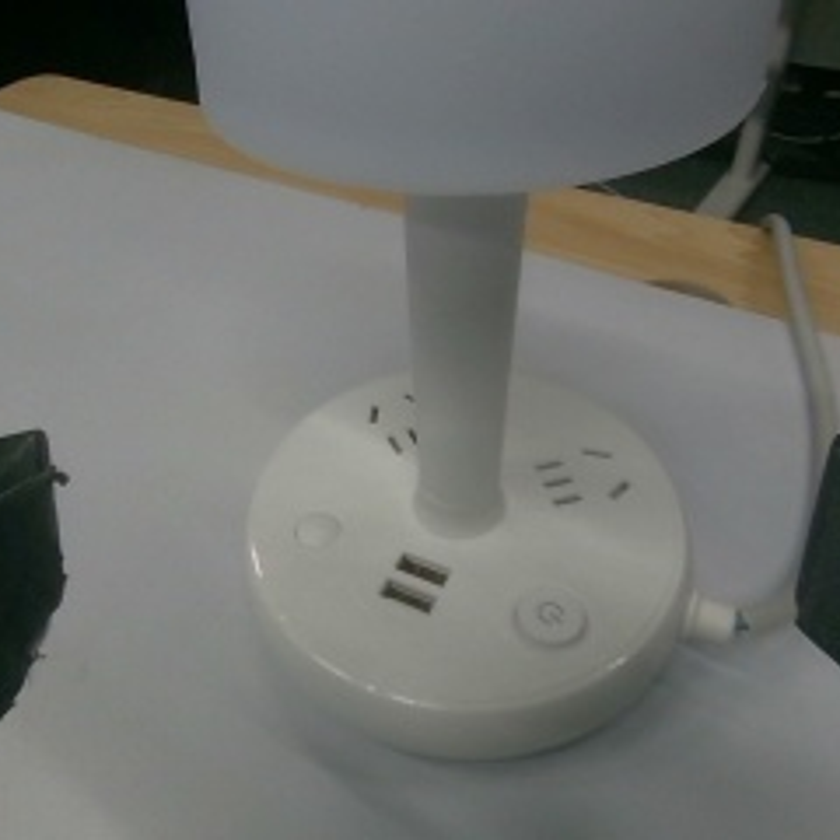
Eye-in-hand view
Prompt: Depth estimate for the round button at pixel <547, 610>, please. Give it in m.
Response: 0.18 metres from the camera.

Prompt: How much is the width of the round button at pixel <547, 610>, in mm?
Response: It's about 16 millimetres across.

